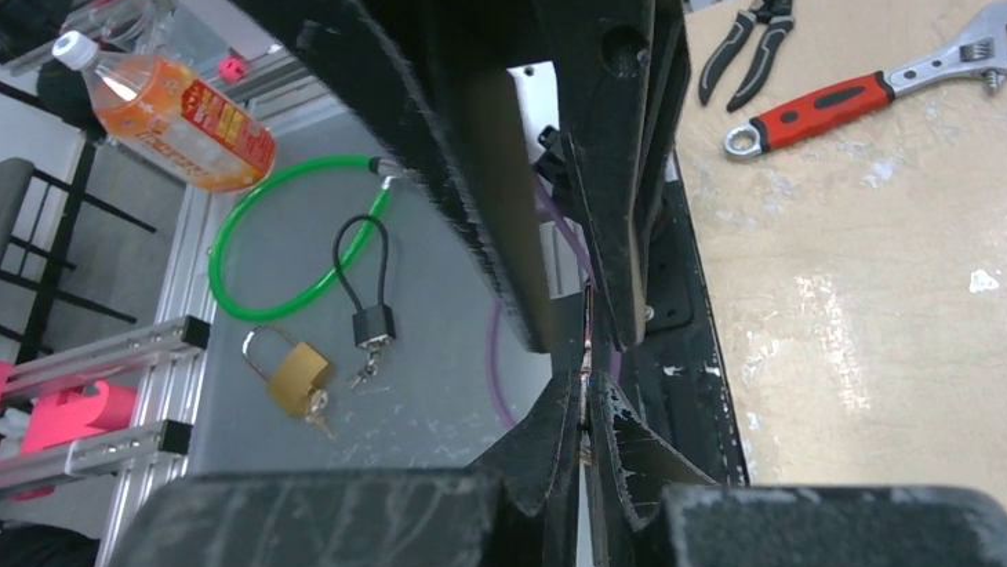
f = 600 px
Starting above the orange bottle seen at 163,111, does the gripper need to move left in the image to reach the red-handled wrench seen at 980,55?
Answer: No
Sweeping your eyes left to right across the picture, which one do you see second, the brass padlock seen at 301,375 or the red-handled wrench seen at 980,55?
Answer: The red-handled wrench
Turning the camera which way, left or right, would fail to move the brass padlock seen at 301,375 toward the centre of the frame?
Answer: Right
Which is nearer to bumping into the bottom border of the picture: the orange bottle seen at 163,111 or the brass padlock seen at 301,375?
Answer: The brass padlock
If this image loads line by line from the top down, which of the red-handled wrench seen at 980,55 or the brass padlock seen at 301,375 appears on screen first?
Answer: The red-handled wrench
